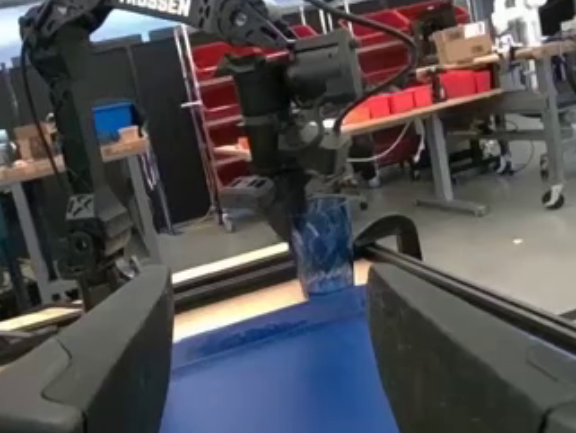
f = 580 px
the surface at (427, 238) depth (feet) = 12
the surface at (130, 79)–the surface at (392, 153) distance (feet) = 6
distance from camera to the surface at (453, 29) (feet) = 13
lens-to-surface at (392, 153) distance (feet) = 14
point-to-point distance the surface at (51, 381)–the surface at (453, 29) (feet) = 13
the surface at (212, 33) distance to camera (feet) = 2
